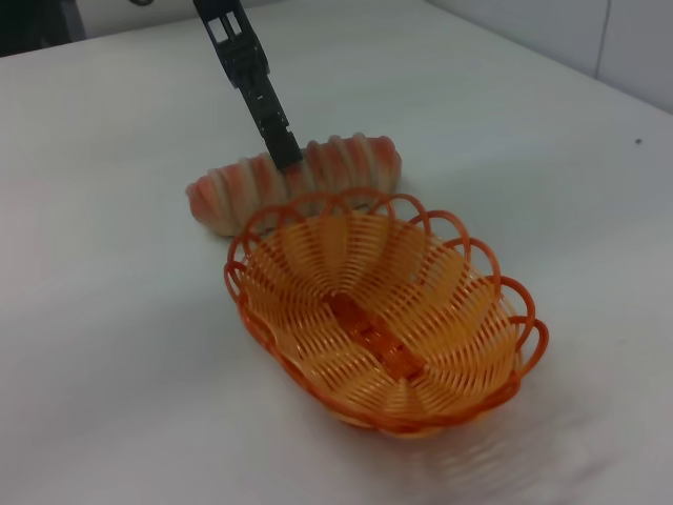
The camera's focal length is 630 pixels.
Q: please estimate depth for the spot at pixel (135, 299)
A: Roughly 37.7 cm.
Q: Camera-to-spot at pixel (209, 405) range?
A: 30.8 cm from the camera.
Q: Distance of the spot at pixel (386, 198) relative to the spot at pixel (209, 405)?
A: Straight line: 18.1 cm.
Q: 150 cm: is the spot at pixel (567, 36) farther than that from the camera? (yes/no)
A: No.
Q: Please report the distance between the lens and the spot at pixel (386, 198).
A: It's roughly 41.8 cm from the lens.
